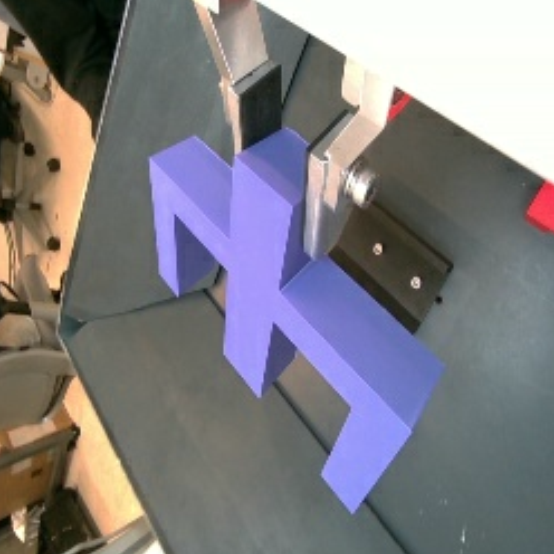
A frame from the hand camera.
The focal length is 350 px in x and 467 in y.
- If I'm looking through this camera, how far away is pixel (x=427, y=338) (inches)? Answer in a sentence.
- I'd say 15.1 in.
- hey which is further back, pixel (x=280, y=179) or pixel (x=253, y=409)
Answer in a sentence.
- Pixel (x=253, y=409) is more distant.
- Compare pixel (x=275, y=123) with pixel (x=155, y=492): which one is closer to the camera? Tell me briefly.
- Pixel (x=275, y=123).
